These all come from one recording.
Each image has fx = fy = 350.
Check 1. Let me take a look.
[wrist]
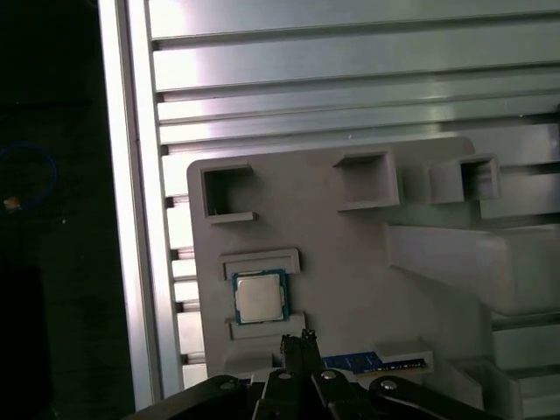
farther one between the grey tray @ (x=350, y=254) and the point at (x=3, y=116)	point at (x=3, y=116)
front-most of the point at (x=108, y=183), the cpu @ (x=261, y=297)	cpu @ (x=261, y=297)
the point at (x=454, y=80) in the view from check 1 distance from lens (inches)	10.6
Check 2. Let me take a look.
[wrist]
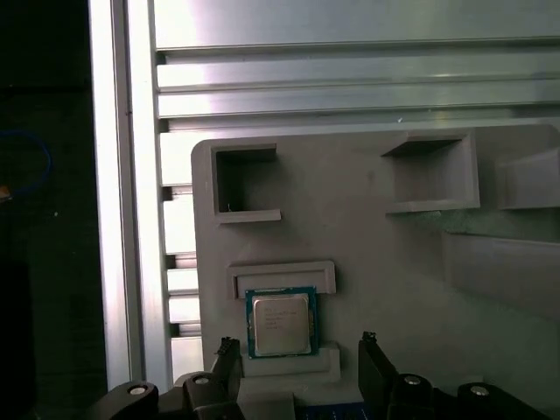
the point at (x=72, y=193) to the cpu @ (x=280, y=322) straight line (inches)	41.5
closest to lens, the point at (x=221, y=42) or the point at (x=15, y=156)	point at (x=221, y=42)
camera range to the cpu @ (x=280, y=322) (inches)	7.1
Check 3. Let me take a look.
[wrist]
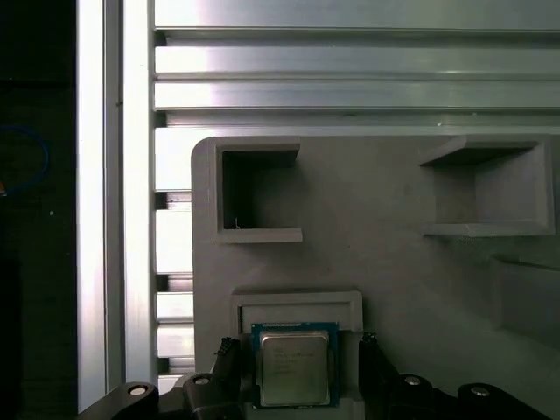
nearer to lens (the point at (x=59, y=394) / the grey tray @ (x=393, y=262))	grey tray @ (x=393, y=262)
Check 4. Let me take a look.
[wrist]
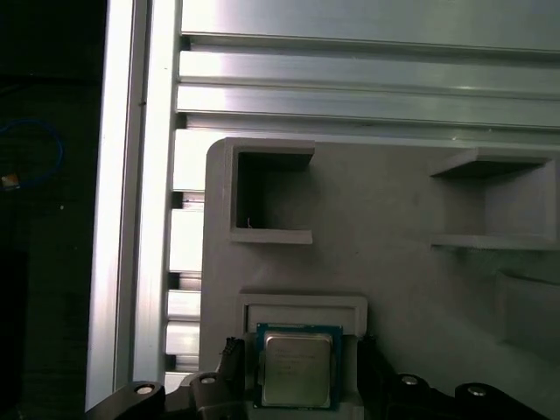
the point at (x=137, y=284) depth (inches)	6.7
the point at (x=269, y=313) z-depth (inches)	6.0
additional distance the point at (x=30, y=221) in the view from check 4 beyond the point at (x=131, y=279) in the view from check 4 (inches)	32.7
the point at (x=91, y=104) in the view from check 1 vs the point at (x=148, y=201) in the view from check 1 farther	point at (x=91, y=104) in the view from check 1
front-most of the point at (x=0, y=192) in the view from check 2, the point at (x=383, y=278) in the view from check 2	point at (x=383, y=278) in the view from check 2
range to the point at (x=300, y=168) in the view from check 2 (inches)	7.7
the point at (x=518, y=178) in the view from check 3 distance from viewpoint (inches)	5.4
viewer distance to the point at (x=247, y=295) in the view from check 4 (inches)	6.0
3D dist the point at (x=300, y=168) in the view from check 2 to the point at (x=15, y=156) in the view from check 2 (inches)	45.6
